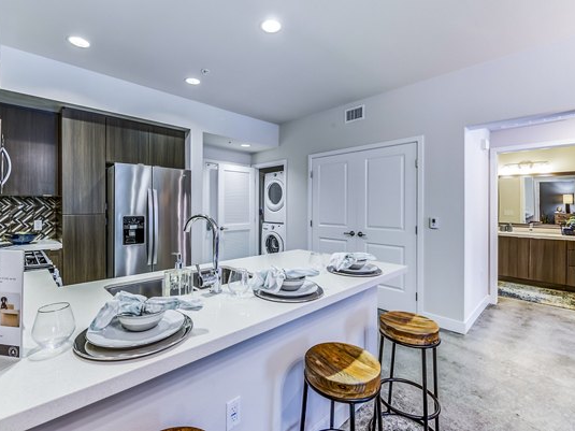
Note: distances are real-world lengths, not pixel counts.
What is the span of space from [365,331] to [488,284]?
288 centimetres

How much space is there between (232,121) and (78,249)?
97.8 inches

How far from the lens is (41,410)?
655mm

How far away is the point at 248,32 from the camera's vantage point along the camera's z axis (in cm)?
233

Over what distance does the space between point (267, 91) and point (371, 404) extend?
325 cm

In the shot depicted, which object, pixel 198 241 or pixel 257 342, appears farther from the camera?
pixel 198 241

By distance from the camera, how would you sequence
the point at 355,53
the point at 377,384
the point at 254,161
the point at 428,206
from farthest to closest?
the point at 254,161 → the point at 428,206 → the point at 355,53 → the point at 377,384

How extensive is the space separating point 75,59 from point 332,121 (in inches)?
115

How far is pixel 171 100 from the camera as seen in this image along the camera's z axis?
3.56m

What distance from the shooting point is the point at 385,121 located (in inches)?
139

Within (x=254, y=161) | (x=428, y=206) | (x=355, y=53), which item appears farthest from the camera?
(x=254, y=161)

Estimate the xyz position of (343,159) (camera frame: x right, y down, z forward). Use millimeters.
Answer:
(758, -757, 3965)

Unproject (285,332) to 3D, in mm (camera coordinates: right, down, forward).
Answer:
(-10, 586, 1471)

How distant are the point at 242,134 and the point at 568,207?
567 centimetres

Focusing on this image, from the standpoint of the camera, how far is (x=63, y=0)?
199 cm

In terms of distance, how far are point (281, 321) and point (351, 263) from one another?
2.60 ft

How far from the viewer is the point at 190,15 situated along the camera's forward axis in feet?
7.00

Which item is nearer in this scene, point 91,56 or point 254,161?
point 91,56

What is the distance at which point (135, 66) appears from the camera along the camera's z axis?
2.86m

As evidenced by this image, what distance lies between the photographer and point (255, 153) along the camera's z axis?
5.32 metres

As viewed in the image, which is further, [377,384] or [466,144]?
[466,144]

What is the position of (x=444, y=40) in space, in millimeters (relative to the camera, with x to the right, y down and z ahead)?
(1301, -1452, 2421)

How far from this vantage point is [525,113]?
8.56 ft
